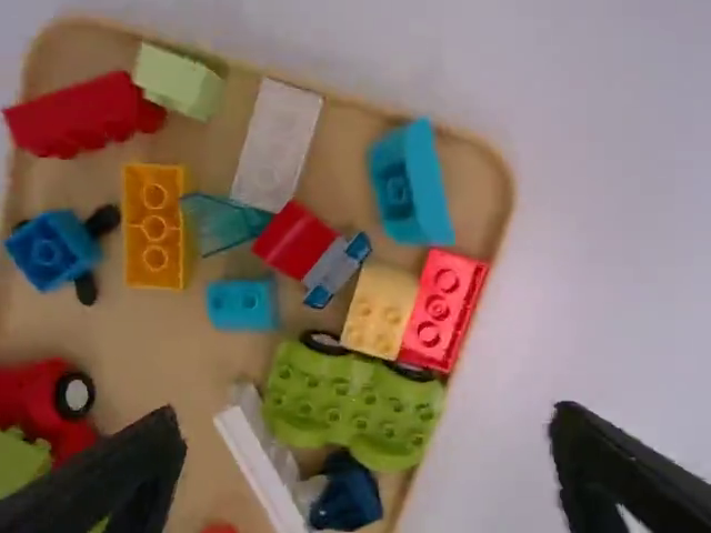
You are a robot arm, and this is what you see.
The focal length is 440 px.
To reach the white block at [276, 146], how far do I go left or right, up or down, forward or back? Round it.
5 centimetres to the left, 3 centimetres up and 16 centimetres forward in the hand's frame.
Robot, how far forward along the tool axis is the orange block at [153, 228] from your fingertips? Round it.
It's 15 centimetres.
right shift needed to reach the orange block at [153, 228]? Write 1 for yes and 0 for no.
0
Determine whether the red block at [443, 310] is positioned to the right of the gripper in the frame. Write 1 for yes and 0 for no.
1
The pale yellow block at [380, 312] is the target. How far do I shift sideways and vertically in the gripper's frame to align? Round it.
Aligning the claw with the pale yellow block at [380, 312] in the gripper's own frame takes 1 centimetre to the right and 5 centimetres down.
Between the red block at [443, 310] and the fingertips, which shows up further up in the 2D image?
In the 2D image, the red block at [443, 310] appears further up.
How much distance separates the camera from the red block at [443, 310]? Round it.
24 centimetres.
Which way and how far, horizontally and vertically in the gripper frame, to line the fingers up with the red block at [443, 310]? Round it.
The in-plane displacement from the gripper axis to the red block at [443, 310] amounts to 4 centimetres to the right and 5 centimetres down.
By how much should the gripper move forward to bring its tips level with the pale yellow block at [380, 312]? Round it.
13 centimetres or so.
